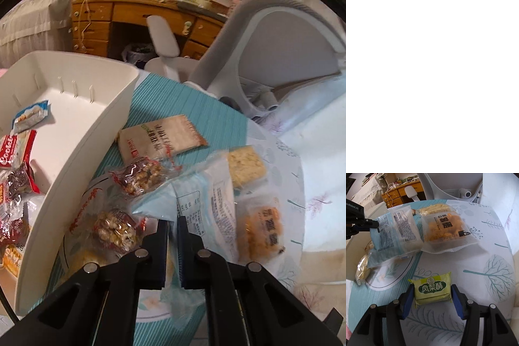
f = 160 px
<question>Estimate how far from the lens the point at (31, 224) is.</question>
<answer>5.0 in</answer>
<question>Distance of the white office chair at (262, 61) relative to the yellow bar at (246, 165)?</question>
<answer>11.6 in</answer>
<question>Am I right that the yellow bar at (246, 165) is closer to the camera than the white bin at (106, 124), or not? Yes or no?</question>
<answer>no</answer>
